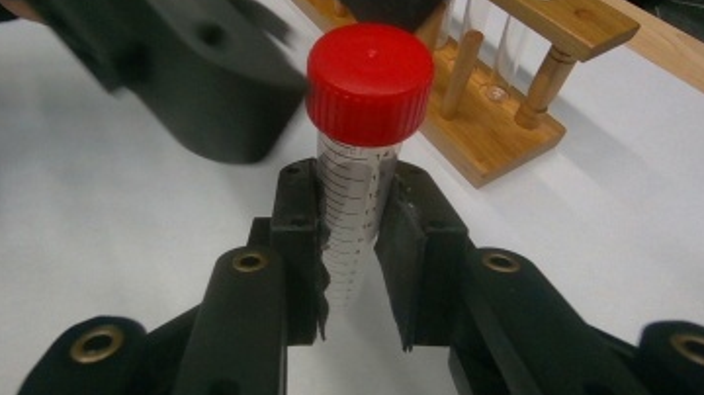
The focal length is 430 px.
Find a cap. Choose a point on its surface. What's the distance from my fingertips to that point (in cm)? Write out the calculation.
Where the fingertips would meet: at (341, 198), depth ≈ 11.2 cm
Cap: at (370, 61), depth ≈ 5.8 cm
Forward = object depth - fingertip depth = 5.8 - 11.2 = -5.4 cm
Right of the fingertips ≈ 0.0 cm
Down from the fingertips ≈ -2.2 cm
Total distance = √(forward² + right² + down²) = √((-5.4)² + 0.0² + (-2.2)²) = 5.8 cm
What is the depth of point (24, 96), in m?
0.285
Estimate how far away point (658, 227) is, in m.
0.228
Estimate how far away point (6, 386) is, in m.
0.178
